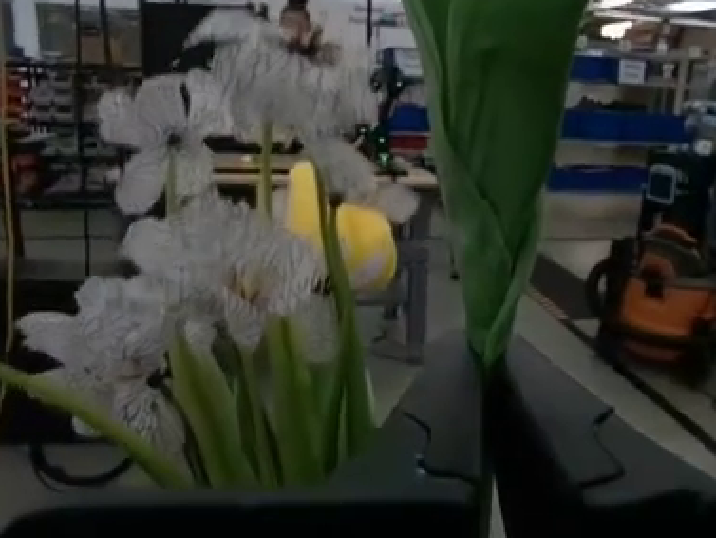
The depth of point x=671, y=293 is 2.55 m.
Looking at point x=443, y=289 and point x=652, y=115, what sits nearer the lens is point x=443, y=289.
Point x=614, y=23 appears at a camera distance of 4.60 m.
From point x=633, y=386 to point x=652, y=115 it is 2.99 m.
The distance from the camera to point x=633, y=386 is 2.58 m.
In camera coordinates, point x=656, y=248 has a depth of 2.66 m.
